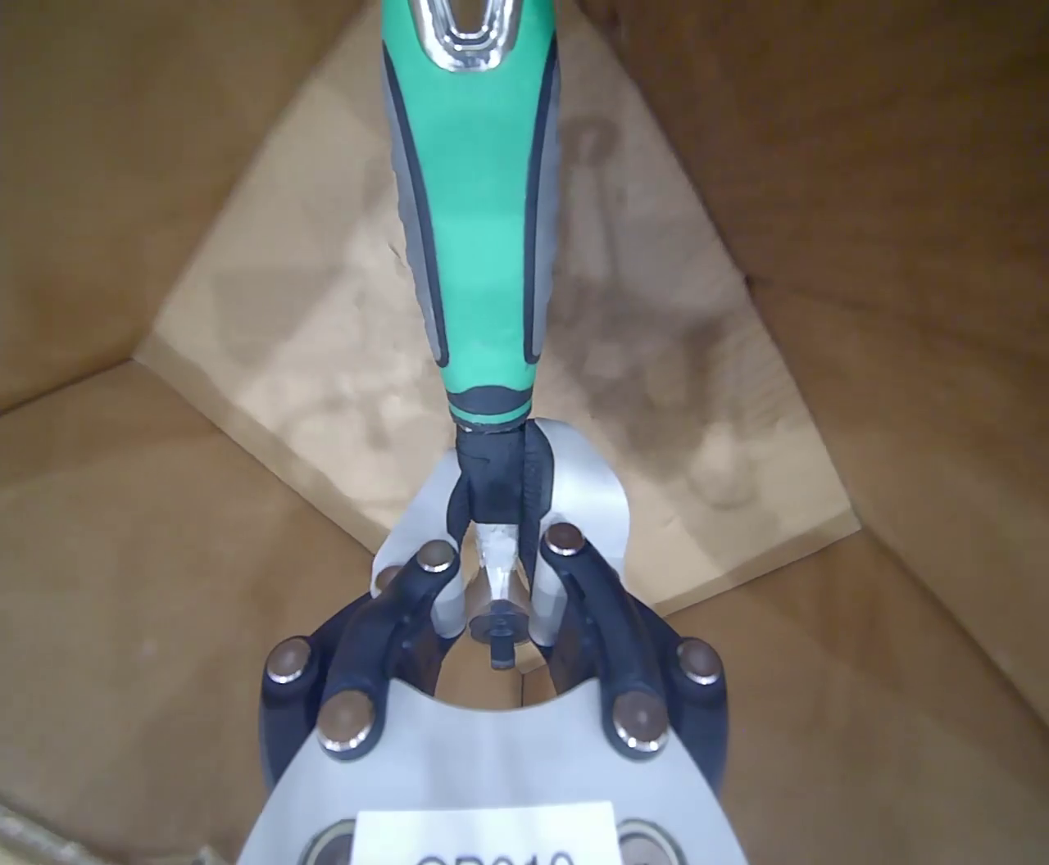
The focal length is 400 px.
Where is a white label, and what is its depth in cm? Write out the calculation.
Location: (547, 833)
Endpoints: (354, 833), (616, 833)
Size in pixels = 616 − 354 = 262 px
Real size ≈ 3.7 cm
Distance from the camera = focal length × real size ÷ size in pixels = 400 × 3.7 ÷ 262 = 5.6 cm
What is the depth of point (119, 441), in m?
0.158
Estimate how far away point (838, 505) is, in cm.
19.2
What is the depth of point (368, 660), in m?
0.067
